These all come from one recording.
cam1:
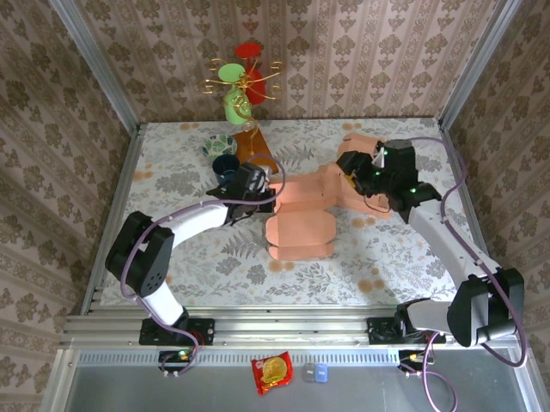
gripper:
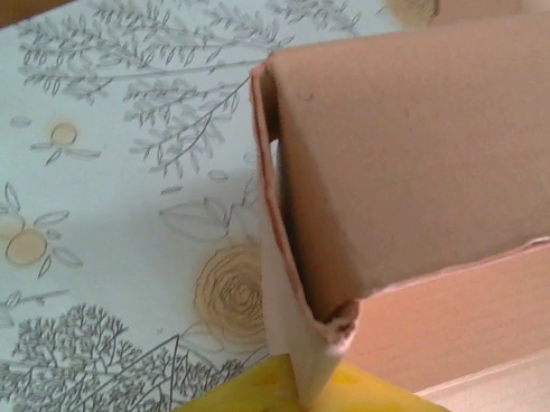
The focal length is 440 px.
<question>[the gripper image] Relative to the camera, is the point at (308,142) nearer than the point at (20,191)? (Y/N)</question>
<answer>Y</answer>
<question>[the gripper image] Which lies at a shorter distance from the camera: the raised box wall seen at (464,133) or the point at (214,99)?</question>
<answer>the raised box wall seen at (464,133)</answer>
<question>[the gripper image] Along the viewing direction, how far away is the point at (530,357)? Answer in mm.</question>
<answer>Close to 147 millimeters.</answer>
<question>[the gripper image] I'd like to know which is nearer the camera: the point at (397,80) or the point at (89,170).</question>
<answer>Closer: the point at (397,80)</answer>
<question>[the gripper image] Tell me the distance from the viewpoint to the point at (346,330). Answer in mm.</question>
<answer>Its depth is about 56 millimeters.</answer>
